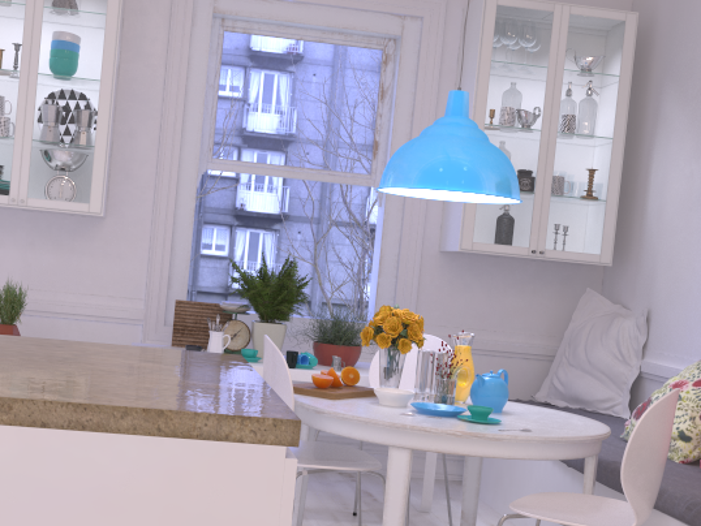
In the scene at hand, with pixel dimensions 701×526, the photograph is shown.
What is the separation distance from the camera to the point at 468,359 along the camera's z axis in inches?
171

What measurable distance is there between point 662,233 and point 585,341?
70 cm

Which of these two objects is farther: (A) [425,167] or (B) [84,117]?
(B) [84,117]

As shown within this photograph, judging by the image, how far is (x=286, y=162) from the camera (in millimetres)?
6314

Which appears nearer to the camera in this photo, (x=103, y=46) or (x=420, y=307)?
(x=103, y=46)

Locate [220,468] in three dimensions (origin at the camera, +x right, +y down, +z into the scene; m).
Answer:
(-0.21, 0.33, 1.86)

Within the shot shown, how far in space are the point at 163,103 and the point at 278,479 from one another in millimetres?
4400

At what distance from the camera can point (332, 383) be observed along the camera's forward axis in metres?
4.23

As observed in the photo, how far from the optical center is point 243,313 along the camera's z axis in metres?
5.68

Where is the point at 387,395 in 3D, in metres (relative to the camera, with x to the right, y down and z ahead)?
(0.13, 0.46, 4.03)

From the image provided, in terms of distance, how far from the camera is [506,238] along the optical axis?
5973 mm

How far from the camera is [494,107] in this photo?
19.5 ft

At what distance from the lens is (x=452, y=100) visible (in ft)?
14.7

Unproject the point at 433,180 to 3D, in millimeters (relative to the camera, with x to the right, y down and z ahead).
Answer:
(301, -302, 4268)

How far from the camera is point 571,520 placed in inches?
132

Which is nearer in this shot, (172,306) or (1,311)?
(1,311)

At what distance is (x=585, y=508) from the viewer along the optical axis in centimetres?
356

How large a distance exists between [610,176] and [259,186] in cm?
401

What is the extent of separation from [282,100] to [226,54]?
39 cm

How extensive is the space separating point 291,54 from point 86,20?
3.94ft

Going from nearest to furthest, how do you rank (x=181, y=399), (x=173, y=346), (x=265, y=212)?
(x=181, y=399), (x=173, y=346), (x=265, y=212)

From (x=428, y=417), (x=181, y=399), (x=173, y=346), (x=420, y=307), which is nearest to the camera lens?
(x=181, y=399)

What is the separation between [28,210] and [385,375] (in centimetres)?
245
